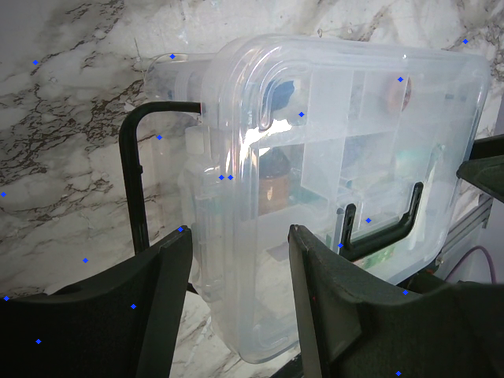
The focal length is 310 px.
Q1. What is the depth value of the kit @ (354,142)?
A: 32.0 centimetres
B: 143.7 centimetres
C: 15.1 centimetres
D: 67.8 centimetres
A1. C

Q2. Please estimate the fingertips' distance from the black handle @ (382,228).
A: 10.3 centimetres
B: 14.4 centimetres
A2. A

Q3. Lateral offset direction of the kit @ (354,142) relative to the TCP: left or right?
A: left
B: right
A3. B

